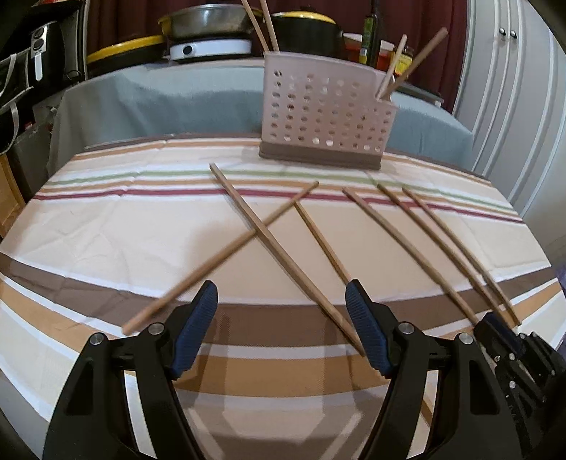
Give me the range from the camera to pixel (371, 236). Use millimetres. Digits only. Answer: 200
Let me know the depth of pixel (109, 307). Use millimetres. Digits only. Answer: 121
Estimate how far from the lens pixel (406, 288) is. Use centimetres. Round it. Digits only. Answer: 16
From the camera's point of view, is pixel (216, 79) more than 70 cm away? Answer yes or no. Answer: No
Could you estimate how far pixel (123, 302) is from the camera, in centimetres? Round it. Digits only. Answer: 13
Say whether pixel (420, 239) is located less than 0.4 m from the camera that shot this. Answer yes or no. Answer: Yes
